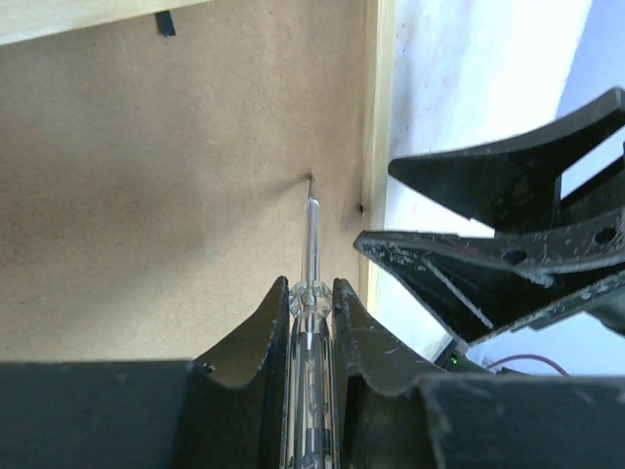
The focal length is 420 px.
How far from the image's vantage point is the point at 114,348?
0.14 m

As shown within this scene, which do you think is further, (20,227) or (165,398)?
(20,227)

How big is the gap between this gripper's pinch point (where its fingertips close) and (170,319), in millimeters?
56

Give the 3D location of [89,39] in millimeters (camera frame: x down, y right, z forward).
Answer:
(-49, -56, 104)

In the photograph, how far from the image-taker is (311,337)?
115mm

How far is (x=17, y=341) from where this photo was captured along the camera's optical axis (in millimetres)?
117

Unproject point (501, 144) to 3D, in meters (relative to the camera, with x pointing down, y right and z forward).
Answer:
(-0.049, 0.102, 0.226)

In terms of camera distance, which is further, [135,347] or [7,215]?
[135,347]

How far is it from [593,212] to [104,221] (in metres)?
0.19

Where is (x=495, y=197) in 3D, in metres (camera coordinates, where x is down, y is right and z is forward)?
(-0.021, 0.106, 0.243)

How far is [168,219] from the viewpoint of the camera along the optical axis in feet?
0.47

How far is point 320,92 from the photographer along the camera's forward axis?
0.593 feet

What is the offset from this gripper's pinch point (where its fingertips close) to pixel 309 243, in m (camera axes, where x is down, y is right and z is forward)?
(-0.016, -0.002, 0.012)

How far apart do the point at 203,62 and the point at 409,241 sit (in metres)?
0.12

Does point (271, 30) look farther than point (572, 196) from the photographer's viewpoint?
No

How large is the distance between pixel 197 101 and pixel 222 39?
0.02 m

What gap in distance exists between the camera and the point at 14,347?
11.7 cm

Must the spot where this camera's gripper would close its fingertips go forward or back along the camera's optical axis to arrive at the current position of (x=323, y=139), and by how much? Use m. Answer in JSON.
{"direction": "forward", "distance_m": 0.045}

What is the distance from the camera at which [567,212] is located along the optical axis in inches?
7.90

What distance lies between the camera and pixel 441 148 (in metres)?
0.32

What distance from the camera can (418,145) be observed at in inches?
11.23

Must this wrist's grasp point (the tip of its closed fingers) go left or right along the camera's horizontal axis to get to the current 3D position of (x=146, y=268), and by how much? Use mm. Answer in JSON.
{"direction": "left", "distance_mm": 56}

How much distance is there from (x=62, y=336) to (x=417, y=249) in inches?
5.82

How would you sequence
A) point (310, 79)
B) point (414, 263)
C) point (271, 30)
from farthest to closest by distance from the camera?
point (414, 263) → point (310, 79) → point (271, 30)

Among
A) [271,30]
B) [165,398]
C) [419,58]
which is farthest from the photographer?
[419,58]

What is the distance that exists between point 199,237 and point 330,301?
56mm

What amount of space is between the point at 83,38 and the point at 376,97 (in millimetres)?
143
